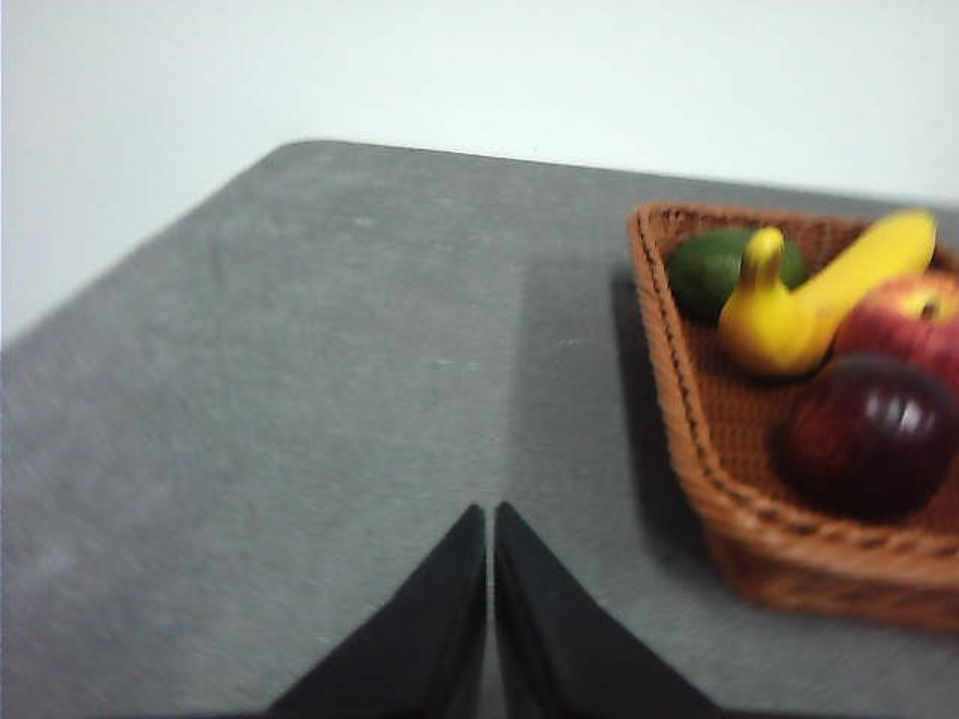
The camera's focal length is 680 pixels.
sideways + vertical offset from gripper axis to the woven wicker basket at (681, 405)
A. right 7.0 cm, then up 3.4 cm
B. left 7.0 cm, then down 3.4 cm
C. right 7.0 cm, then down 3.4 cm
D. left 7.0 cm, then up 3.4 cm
C

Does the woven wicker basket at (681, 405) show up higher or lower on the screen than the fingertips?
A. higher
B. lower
A

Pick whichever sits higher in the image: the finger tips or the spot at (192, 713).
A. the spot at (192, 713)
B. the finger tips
B

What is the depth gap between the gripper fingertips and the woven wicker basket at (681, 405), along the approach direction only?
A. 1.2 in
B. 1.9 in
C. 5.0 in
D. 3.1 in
C

